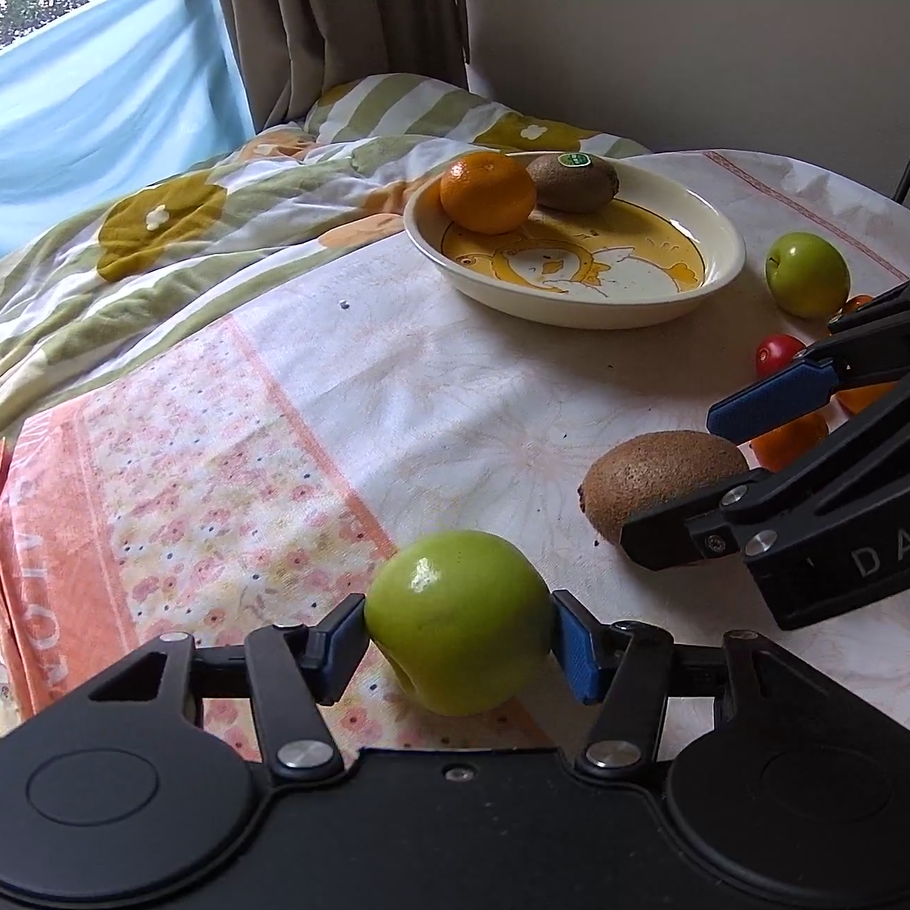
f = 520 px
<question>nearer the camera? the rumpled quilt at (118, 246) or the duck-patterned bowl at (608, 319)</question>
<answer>the duck-patterned bowl</answer>
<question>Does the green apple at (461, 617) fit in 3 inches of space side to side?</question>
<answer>yes</answer>
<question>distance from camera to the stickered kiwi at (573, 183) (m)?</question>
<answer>0.290 metres</answer>
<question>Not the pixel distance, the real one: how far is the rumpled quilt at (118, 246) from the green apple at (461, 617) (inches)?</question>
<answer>36.6 inches</answer>
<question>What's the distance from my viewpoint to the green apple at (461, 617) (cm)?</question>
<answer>12.1 centimetres</answer>
